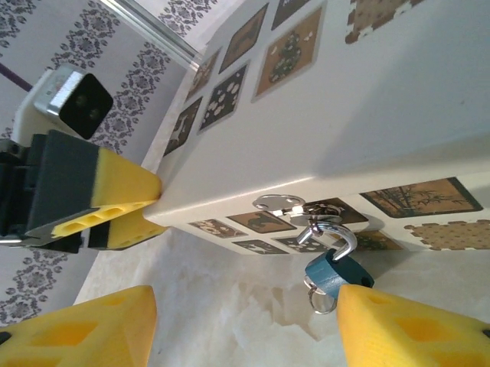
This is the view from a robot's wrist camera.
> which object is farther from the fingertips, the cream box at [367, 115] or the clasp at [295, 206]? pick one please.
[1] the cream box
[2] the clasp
[1] the cream box
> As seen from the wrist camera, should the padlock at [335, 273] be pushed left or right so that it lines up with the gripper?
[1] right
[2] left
[2] left
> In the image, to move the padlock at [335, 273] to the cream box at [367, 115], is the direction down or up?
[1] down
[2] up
[2] up
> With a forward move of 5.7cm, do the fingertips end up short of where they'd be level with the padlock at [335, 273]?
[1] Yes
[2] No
[2] No
